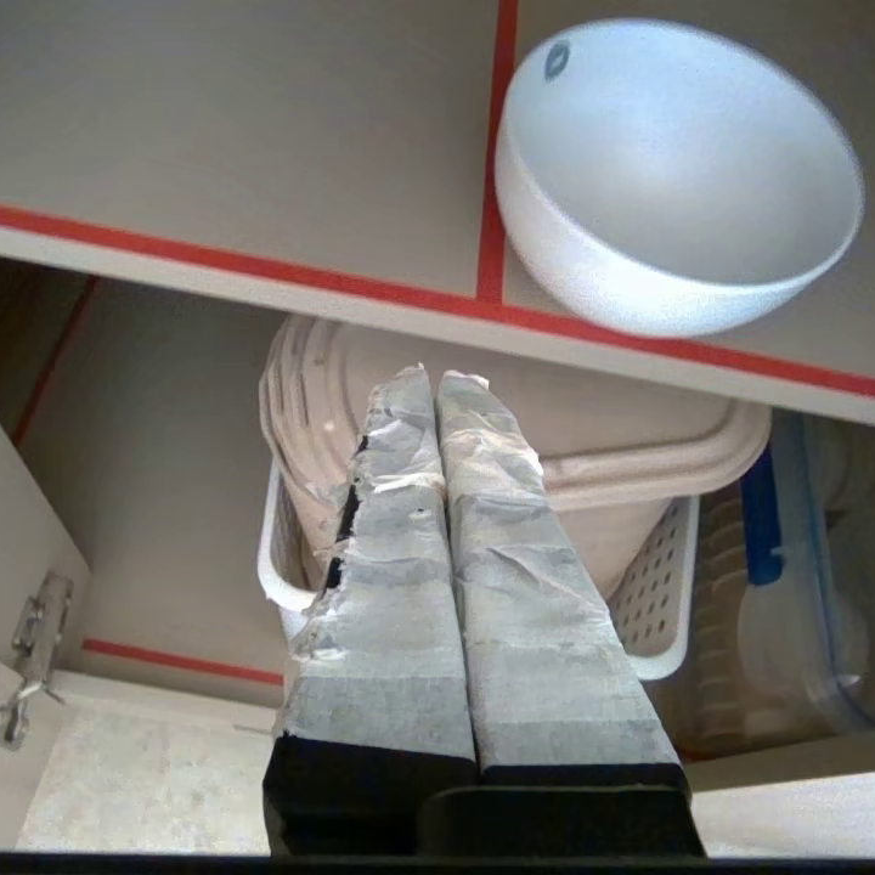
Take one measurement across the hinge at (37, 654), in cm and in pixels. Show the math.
Physical span ≈ 11.5 cm
Endpoints: (13, 749), (58, 576)
Apparent span = sqrt((58 - 13)^2 + (749 - 576)^2) = 179 px
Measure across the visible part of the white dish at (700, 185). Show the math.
Physical span ≈ 11.7 cm
Endpoints: (498, 149), (860, 215)
Apparent span = sqrt((860 - 498)^2 + (215 - 149)^2) = 368 px
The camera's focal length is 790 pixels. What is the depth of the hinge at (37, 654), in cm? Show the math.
Distance from the camera = focal length * physical span / apparent span = 790 * 11.5 / 179 = 50.8 cm
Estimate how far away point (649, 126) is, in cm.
28.3
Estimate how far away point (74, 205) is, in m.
0.283
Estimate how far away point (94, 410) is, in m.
0.723
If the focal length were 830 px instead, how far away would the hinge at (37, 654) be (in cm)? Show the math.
Distance from the camera = focal length * physical span / apparent span = 830 * 11.5 / 179 = 53.3 cm
